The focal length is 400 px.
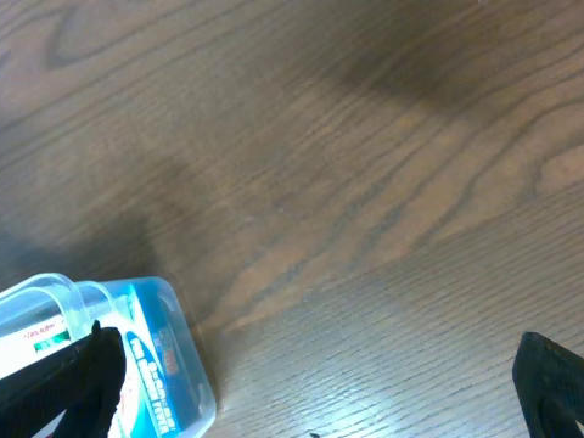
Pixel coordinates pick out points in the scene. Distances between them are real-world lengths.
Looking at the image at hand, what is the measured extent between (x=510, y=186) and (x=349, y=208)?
0.319 feet

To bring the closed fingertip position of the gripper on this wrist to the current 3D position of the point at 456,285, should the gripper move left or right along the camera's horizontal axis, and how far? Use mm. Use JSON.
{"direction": "right", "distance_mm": 94}

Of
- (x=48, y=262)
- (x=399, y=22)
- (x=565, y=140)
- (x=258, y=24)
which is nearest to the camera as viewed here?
(x=565, y=140)

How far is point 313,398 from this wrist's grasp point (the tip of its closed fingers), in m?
0.184

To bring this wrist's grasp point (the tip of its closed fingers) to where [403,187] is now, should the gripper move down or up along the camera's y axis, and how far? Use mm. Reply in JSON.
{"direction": "up", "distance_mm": 54}

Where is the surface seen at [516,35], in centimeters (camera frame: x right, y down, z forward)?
(13.5, -11.0, 22.6)

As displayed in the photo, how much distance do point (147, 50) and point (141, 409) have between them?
0.821 ft

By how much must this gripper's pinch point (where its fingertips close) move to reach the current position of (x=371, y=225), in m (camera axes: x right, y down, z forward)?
(0.045, -0.030, 0.155)

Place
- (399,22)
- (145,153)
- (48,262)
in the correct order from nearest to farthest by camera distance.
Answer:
(399,22) < (145,153) < (48,262)

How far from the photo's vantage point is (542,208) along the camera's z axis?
0.220 m

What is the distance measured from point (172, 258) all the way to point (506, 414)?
240 mm

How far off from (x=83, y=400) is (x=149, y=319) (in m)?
0.179

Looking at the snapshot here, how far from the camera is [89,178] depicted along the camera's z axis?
1.036ft

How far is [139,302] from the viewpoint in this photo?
25.5 cm

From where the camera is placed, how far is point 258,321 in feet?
0.890

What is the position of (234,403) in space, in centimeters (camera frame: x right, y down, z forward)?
(-3.9, 12.7, 27.6)

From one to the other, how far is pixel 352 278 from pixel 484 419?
0.114 m

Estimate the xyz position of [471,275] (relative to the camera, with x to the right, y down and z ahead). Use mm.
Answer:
(108, 34, 231)

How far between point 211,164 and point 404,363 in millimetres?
186

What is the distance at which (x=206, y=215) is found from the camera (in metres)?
0.285

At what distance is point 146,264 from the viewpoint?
0.299 metres

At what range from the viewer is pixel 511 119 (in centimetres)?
22.5

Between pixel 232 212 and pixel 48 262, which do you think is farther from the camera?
pixel 48 262

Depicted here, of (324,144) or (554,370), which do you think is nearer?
(554,370)

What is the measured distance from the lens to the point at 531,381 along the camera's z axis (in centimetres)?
8.5

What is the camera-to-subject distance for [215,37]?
28.6cm

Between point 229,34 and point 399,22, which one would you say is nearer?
point 399,22
